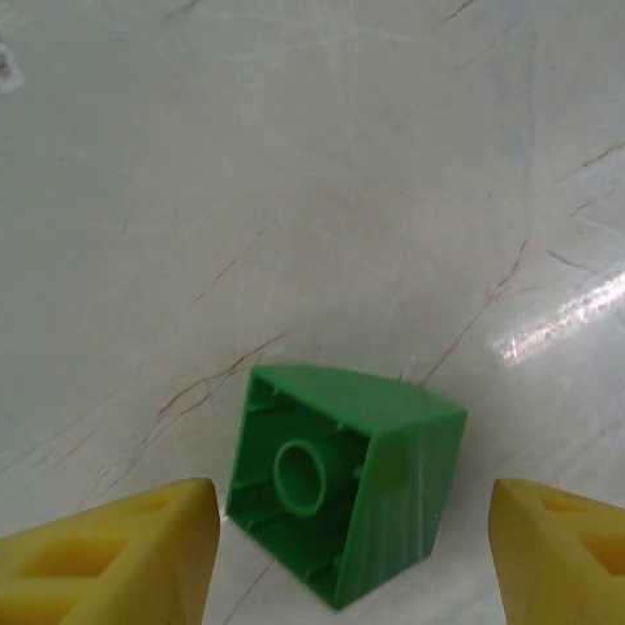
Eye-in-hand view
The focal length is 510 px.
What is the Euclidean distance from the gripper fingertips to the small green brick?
0.004 m.
